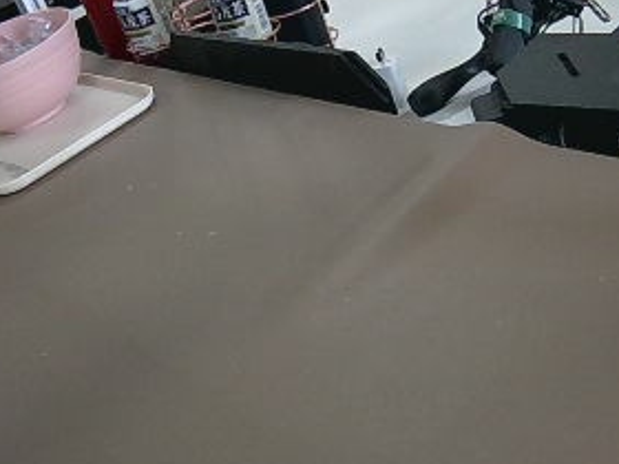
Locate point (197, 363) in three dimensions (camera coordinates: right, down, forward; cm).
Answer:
(-7.6, 9.0, 70.6)

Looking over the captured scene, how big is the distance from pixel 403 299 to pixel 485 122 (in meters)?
0.224

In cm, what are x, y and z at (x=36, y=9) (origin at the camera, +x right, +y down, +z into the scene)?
(-37.7, -30.7, 141.2)

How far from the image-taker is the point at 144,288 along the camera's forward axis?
81.7cm

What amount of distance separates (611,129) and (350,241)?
0.215m

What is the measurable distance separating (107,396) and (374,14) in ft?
2.726

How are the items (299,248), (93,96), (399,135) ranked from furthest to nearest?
(93,96) > (399,135) > (299,248)

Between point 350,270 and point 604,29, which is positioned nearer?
point 350,270

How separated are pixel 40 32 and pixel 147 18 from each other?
0.435 feet

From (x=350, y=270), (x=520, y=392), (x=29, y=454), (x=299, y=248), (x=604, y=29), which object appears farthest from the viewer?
(x=604, y=29)

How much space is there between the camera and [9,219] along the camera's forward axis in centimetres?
102.4

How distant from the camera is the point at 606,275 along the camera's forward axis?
24.74 inches

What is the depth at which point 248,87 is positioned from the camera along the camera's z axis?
110.2cm

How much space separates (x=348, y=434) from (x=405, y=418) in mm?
35

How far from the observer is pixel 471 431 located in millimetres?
560

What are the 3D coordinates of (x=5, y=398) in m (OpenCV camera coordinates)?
(-0.221, 0.121, 0.754)

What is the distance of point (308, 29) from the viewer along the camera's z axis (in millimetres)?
1246

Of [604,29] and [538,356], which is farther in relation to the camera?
[604,29]

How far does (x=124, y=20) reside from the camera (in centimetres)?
130.0

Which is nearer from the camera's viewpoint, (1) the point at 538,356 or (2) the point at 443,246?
(1) the point at 538,356

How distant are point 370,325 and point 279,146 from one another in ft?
1.053

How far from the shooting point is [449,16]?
50.92 inches

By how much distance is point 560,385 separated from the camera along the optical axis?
565mm
